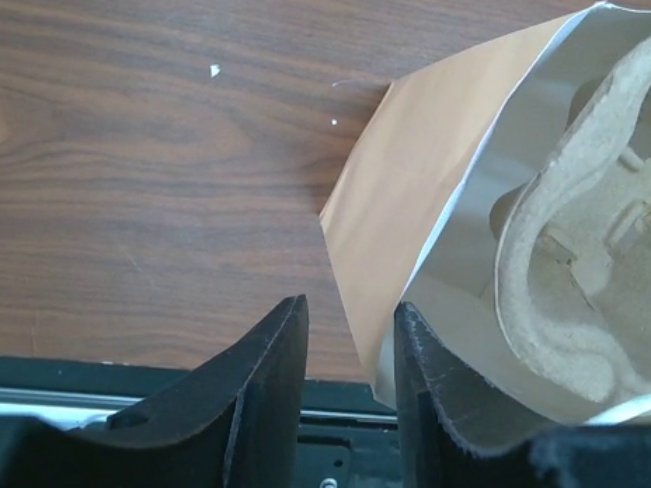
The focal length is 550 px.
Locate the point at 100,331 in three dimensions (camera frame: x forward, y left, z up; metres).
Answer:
(0.410, 0.160, -0.062)

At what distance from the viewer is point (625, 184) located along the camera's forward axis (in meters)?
0.179

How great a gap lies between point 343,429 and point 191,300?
0.509 ft

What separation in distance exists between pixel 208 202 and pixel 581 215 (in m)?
0.272

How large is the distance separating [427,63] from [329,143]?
91 mm

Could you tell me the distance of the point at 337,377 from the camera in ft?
1.405

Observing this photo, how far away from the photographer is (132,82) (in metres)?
0.374

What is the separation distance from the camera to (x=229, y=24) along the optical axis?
14.51 inches

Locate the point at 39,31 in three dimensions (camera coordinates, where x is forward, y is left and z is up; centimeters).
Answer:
(36.4, 18.4, 13.8)

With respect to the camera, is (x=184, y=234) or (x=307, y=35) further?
(x=184, y=234)

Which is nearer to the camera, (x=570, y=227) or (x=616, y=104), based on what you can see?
(x=616, y=104)

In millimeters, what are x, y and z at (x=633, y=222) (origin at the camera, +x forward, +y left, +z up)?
(182, -108, 8)

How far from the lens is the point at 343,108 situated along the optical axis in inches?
15.14

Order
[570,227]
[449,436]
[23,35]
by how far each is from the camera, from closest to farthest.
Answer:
1. [449,436]
2. [570,227]
3. [23,35]

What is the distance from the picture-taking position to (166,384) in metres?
0.422

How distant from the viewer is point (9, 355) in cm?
41.0

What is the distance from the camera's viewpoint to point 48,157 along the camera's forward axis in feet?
1.252

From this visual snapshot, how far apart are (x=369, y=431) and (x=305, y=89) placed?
268 mm

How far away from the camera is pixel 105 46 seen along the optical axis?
36.8cm

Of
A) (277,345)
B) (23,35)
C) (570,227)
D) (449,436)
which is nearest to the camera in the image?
(449,436)

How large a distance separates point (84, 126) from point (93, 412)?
206 mm

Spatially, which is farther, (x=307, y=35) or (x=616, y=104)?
(x=307, y=35)
